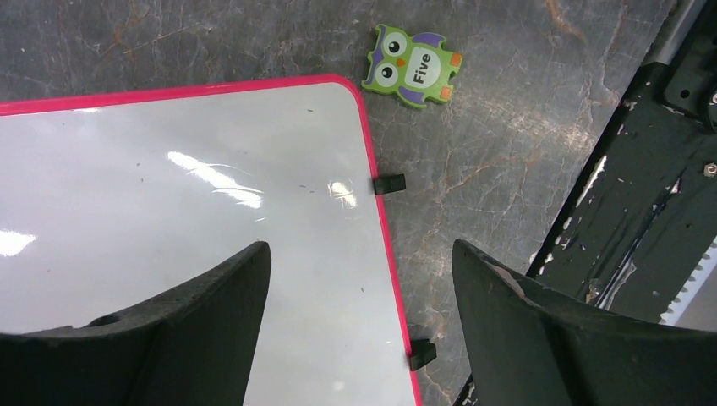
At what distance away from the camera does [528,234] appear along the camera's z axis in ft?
1.026

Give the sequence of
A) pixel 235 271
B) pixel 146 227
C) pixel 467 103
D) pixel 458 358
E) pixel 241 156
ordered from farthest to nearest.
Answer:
1. pixel 458 358
2. pixel 467 103
3. pixel 241 156
4. pixel 146 227
5. pixel 235 271

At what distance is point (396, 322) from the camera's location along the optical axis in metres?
0.306

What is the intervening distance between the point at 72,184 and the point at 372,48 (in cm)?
22.1

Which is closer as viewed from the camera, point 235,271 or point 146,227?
point 235,271

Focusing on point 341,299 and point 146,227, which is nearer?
point 146,227

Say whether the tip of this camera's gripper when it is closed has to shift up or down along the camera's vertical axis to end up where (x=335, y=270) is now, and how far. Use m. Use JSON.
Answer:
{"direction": "down", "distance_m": 0.030}

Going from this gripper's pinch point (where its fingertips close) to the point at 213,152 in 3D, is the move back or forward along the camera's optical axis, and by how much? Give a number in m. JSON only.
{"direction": "forward", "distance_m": 0.067}

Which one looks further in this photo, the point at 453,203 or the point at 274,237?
the point at 453,203

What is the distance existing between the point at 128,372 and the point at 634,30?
363mm

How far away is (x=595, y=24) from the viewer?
0.906ft

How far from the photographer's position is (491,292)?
99mm

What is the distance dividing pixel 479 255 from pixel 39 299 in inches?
8.00

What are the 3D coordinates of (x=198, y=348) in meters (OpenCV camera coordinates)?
(-0.041, 0.035, 0.089)

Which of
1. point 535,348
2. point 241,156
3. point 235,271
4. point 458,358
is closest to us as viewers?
point 535,348

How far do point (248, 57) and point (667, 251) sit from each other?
38.6 cm

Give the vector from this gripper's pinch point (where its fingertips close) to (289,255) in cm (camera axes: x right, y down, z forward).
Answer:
(-4.9, 1.6, 9.9)

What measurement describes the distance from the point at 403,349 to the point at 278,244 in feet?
0.494

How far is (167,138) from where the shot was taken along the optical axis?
7.96 inches

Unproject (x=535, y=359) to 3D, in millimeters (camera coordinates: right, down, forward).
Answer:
(34, 31, 72)

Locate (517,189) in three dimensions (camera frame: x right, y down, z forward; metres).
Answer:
(0.129, -0.012, 0.306)

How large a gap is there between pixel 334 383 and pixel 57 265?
0.191 m

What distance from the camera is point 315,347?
0.861ft

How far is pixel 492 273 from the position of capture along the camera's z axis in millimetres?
104

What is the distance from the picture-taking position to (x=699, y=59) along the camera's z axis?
0.269 m

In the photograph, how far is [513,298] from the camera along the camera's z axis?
8.8cm

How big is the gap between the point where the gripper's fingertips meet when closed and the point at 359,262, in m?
0.135
